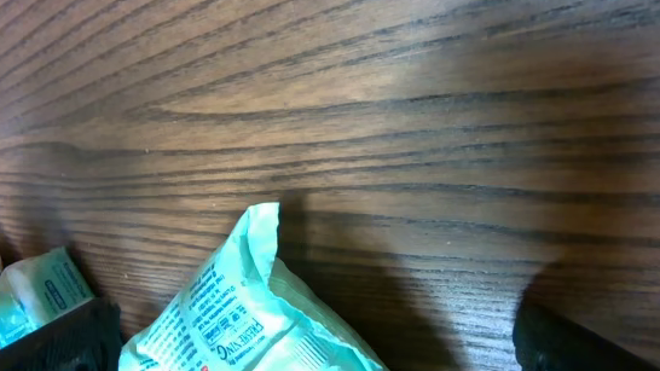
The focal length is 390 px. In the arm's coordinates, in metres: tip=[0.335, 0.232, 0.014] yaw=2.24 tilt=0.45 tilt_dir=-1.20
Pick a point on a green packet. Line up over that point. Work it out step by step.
Green packet: pixel (40, 288)
Spot straight below the gripper: (329, 320)
Error right in the picture ≈ -0.139 m
Error up in the picture ≈ -0.034 m, ignoring height (the point only appears above the landing spot because of the viewpoint)
Picture right, in the arm's axes = (cos(yaw), sin(yaw)) = (cos(2.24), sin(2.24)) = (-0.620, 0.784)
Picture up, in the arm's axes = (-sin(yaw), cos(yaw)) = (-0.784, -0.620)
Move = error right × picture right + error up × picture up = -0.139 × (-0.620, 0.784) + (-0.034) × (-0.784, -0.620) = (0.113, -0.088) m
Target = tip + move = (0.335, 0.232) + (0.113, -0.088) = (0.448, 0.144) m
Length of the move = √(0.113² + (-0.088)²) = 0.143 m
Lined up before moving (within 0.02 m)? 0.143 ≥ 0.02, so no
